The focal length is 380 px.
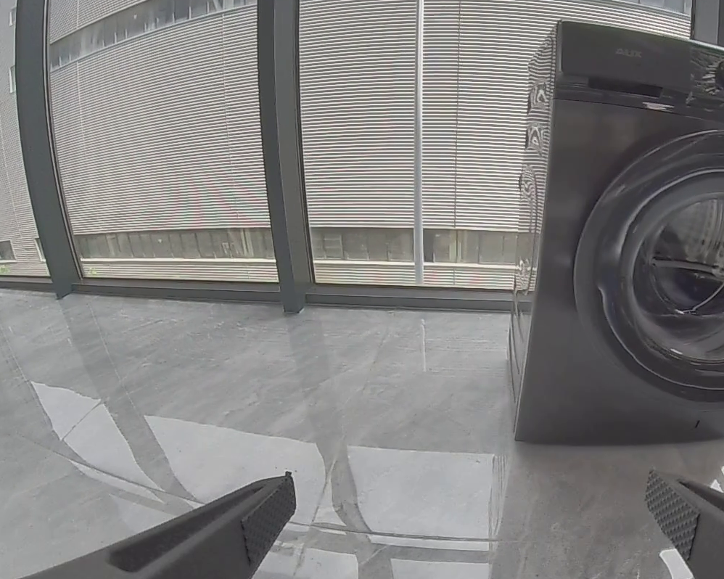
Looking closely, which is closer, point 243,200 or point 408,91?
point 408,91

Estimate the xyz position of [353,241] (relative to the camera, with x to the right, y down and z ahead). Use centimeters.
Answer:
(-3.6, -19.0, 151.0)

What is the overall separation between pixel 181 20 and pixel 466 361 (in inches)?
66.30

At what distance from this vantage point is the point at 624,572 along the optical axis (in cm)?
44.1

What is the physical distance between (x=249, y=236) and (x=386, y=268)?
59.4 cm

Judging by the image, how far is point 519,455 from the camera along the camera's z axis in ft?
2.426

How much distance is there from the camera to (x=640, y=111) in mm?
426

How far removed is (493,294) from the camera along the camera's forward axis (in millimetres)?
1400

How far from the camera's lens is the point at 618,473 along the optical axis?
62.9 cm

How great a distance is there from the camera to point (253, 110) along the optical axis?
4.487 feet

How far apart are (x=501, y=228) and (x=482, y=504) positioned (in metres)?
0.982

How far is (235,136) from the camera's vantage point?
1.436 metres

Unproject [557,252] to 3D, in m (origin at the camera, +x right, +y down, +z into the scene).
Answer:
(0.316, -0.062, 0.559)

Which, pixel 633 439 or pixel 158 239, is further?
pixel 158 239

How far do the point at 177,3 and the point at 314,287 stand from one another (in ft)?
4.277

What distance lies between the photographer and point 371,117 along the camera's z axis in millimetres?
1283

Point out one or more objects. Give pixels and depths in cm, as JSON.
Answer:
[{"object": "machine", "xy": [579, 286], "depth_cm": 55.6}]

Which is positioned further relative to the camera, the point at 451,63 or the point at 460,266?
the point at 460,266
